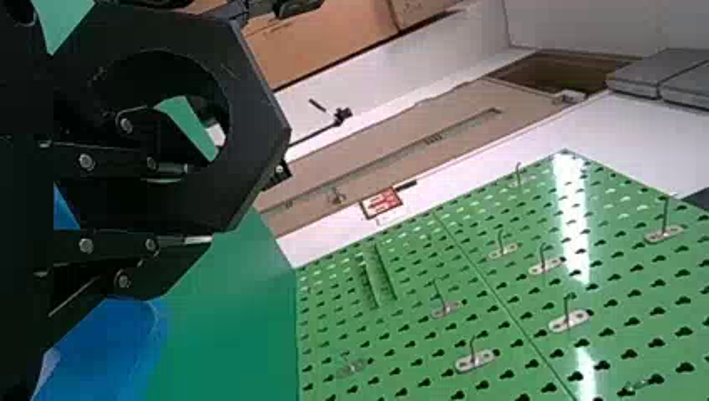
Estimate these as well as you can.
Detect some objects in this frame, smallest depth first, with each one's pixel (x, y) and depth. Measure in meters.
- metal pegboard hook: [571, 319], 0.707 m
- metal pegboard hook: [475, 360], 0.711 m
- green metal pegboard: [552, 286], 0.782 m
- metal pegboard hook: [666, 231], 0.787 m
- metal pegboard hook: [350, 368], 0.812 m
- metal pegboard hook: [545, 264], 0.839 m
- metal pegboard hook: [447, 308], 0.846 m
- gray box: [644, 77], 1.444 m
- red and white card: [388, 199], 1.591 m
- brown cardboard box: [440, 129], 2.161 m
- brown cardboard box: [286, 50], 2.714 m

